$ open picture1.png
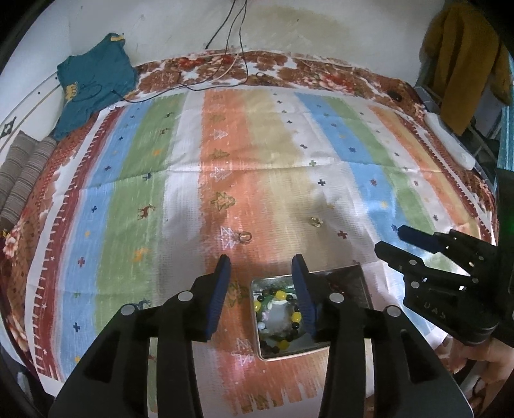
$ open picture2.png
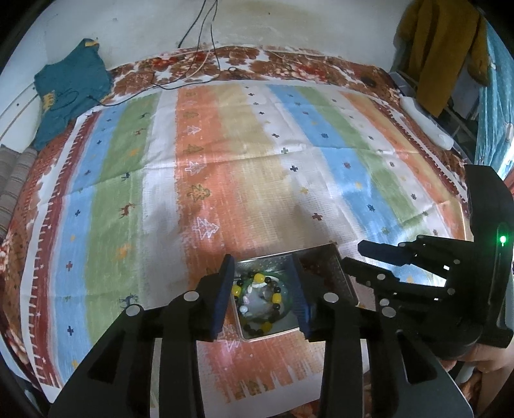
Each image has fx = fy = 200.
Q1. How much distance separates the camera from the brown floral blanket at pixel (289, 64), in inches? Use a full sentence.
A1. The depth of the brown floral blanket at pixel (289, 64) is 28.5 inches.

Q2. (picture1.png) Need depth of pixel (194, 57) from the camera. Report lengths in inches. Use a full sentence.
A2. The distance between the lens and pixel (194, 57) is 27.0 inches.

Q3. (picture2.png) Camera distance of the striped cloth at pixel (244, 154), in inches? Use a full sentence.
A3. The estimated depth of the striped cloth at pixel (244, 154) from the camera is 15.5 inches.

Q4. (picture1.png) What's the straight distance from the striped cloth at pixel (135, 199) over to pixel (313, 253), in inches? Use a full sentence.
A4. The distance of the striped cloth at pixel (135, 199) from pixel (313, 253) is about 12.7 inches.

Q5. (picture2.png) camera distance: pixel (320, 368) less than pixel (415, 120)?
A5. Yes

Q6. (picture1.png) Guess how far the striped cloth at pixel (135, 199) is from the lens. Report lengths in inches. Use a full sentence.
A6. From the lens, the striped cloth at pixel (135, 199) is about 12.1 inches away.

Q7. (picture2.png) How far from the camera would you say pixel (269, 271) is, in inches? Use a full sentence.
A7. Relative to the camera, pixel (269, 271) sits at a depth of 10.4 inches.

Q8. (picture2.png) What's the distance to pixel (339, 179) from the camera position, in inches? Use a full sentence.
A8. The camera sees pixel (339, 179) at a depth of 15.4 inches.

